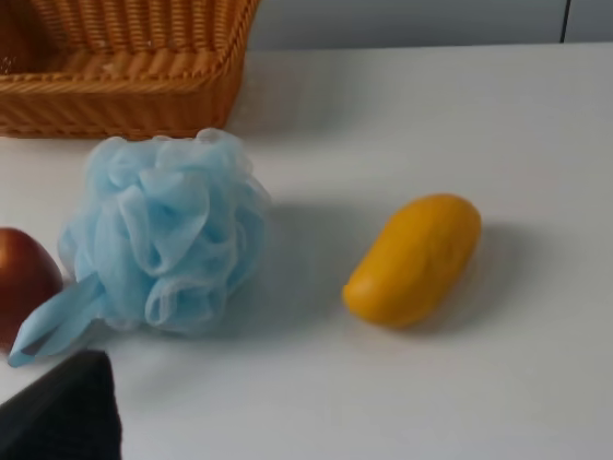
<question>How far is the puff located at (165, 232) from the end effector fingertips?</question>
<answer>31.3 cm</answer>
